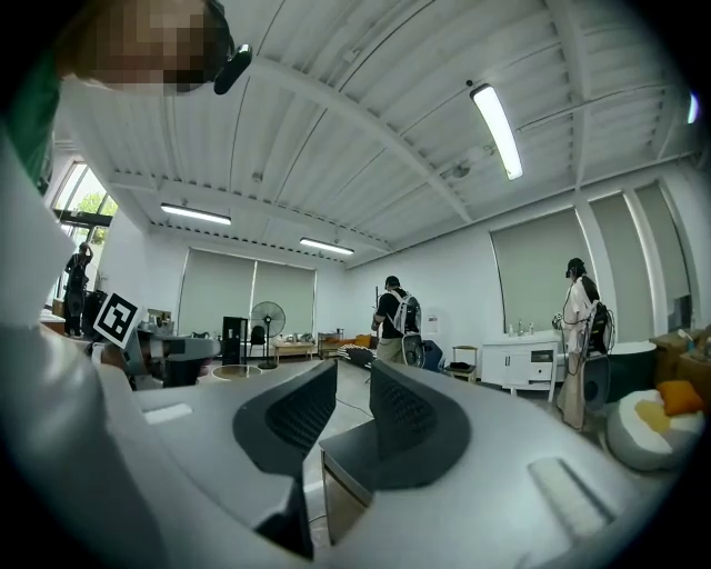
Q: Which is the far one, the spot at pixel x=313, y=317 or the spot at pixel x=381, y=201?
A: The spot at pixel x=313, y=317.
Q: What's the z-distance of the spot at pixel x=478, y=222 from the camera? Report lengths in metres. Round it.
A: Approx. 2.5 metres.
Q: Which is nearer to the camera, would you say: the spot at pixel x=267, y=348 or the spot at pixel x=489, y=279?
A: The spot at pixel x=489, y=279.
Q: For the spot at pixel x=402, y=189 and the spot at pixel x=219, y=335, which is farther from the camera?
A: The spot at pixel x=219, y=335.
Q: Distance, the spot at pixel x=219, y=335 to the spot at pixel x=478, y=222? Report lengths in metres. Round it.
A: Approx. 6.0 metres.
